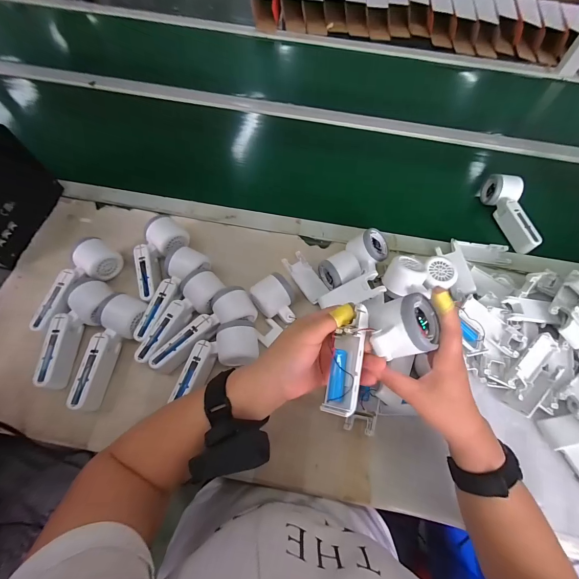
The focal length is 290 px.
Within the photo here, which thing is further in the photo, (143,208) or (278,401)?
(143,208)

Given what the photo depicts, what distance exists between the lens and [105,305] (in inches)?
17.08

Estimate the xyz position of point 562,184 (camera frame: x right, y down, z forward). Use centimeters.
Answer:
(62.5, -23.9, 65.5)

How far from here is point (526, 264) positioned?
519 millimetres

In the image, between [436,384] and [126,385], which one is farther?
[126,385]

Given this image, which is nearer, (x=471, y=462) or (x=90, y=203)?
(x=471, y=462)

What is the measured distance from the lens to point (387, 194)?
2.971 ft

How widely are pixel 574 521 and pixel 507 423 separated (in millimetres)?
129

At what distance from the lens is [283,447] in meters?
0.40

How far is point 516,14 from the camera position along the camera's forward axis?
0.80m

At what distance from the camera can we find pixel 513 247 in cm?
54.5

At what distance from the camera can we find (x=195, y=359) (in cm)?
41.6

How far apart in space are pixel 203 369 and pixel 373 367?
0.832ft

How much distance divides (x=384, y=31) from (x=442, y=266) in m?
0.81

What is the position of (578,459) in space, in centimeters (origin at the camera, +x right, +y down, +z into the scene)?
(39.0, 22.9, 37.2)

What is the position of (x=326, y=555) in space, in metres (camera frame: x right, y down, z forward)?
(0.032, 0.231, 0.245)

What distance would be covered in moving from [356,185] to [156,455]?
2.794 feet

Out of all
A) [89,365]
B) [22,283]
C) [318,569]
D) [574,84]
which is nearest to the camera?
[318,569]

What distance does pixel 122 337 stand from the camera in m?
0.44

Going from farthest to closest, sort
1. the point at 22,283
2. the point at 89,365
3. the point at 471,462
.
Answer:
the point at 22,283 → the point at 89,365 → the point at 471,462

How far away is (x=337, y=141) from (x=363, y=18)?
357 mm

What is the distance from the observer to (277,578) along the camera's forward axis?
0.696 ft

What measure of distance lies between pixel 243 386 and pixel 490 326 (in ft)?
1.26
